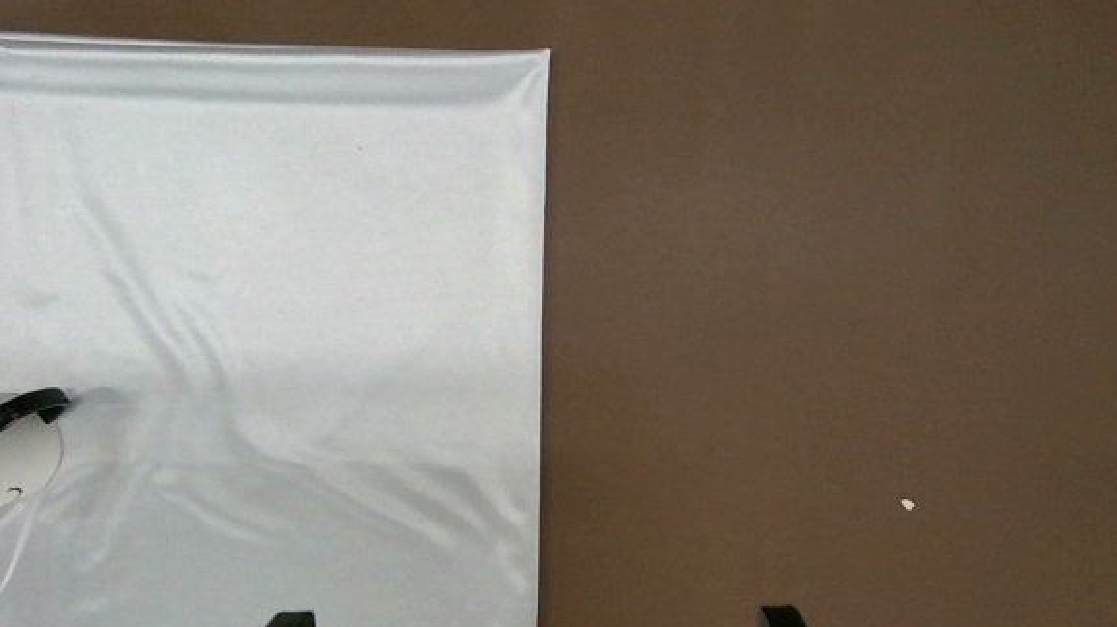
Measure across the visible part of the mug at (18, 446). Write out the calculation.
Actual size ≈ 7.9 cm
Endpoints: (18, 395), (18, 498)
Size in pixels = 498 − 395 = 103 px
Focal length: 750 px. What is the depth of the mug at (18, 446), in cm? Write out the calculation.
Depth = focal length × actual size / size in pixels = 750 × 7.9 / 103 = 57.5 cm
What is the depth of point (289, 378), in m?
0.613
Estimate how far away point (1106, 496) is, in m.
0.614
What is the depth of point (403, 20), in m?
0.590
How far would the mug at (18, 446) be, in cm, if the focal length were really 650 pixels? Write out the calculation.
Depth = focal length × actual size / size in pixels = 650 × 7.9 / 103 = 49.9 cm
